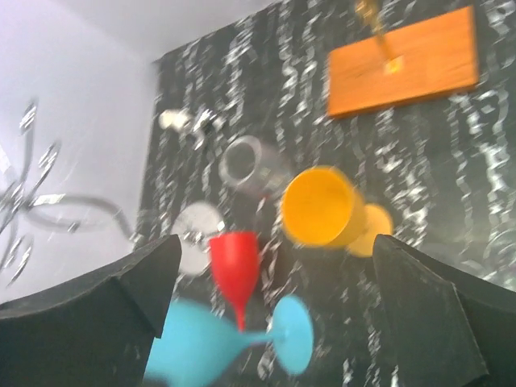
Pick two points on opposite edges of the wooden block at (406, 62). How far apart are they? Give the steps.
True size ≈ 20.9 cm
Edges: (330, 80), (475, 46)
Size in the image = √((475 − 330)² + (80 − 46)²) = 149 px
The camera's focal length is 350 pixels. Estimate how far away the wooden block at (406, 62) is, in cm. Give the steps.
Distance = focal length × true size ÷ size in the image = 350 × 20.9 ÷ 149 = 49.1 cm
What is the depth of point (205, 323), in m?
0.289
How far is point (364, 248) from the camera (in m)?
0.495
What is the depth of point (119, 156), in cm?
84.8
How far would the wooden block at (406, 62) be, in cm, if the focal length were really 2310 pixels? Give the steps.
Distance = focal length × true size ÷ size in the image = 2310 × 20.9 ÷ 149 = 324.0 cm
